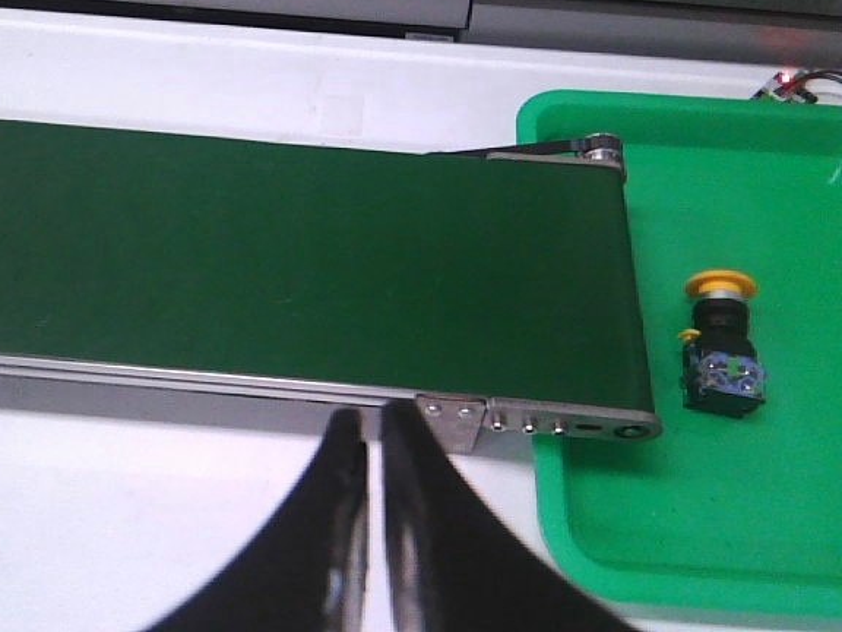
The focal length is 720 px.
Input: What's the approach-axis offset to the small metal bracket located at <453, 416> from the fingertips? (Unit: mm) Just the number.
Output: 203
Input: How far to the left or right of where the gripper is pointing is the small metal bracket located at <453, 416>? (Unit: mm) Just the number. Count left as positive.
Output: -36
Input: How far does the green tray located at <714, 515> sit from the gripper fingertips? (Unit: mm) Just the number.
Output: 322
